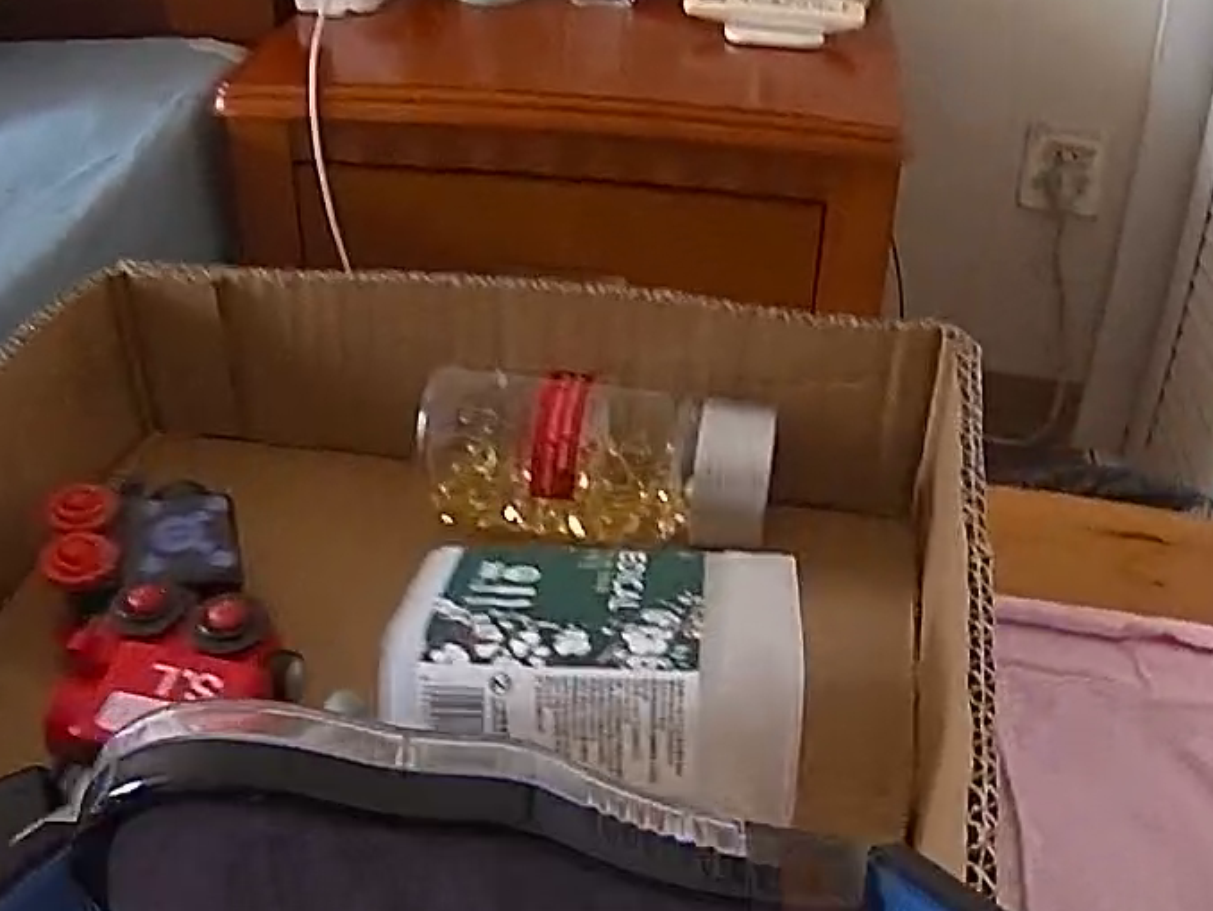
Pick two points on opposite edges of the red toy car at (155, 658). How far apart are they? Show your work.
Real size ≈ 5.2 cm
Opposite edges: (56, 688), (272, 625)
Size in pixels = √((272 − 56)² + (688 − 625)²) = 225 px
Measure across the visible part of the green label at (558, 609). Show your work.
Real size ≈ 5.5 cm
Opposite edges: (434, 607), (704, 612)
Size in pixels = √((704 − 434)² + (612 − 607)²) = 270 px
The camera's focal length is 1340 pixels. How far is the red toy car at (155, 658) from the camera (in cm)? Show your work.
Distance from the camera = focal length × real size / size in pixels = 1340 × 5.2 / 225 = 31.0 cm
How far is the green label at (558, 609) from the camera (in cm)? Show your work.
Distance from the camera = focal length × real size / size in pixels = 1340 × 5.5 / 270 = 27.3 cm
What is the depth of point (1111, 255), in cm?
121.0
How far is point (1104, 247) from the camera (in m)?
1.21
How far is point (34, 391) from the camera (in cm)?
35.9
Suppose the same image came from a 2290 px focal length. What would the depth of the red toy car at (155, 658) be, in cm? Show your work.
Distance from the camera = focal length × real size / size in pixels = 2290 × 5.2 / 225 = 52.9 cm
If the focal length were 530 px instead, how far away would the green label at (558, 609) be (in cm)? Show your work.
Distance from the camera = focal length × real size / size in pixels = 530 × 5.5 / 270 = 10.8 cm
